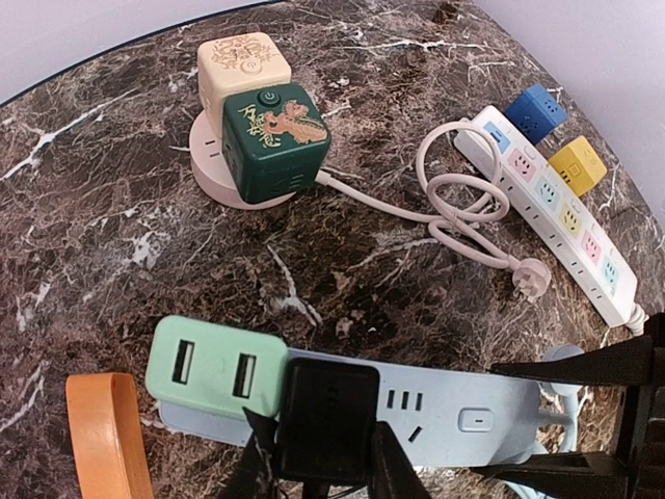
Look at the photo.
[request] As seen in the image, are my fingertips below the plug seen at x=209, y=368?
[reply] yes
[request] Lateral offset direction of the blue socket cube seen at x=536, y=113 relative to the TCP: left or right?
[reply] right
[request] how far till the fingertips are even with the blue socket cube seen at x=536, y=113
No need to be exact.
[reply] 33 cm
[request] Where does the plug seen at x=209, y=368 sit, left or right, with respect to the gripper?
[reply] left
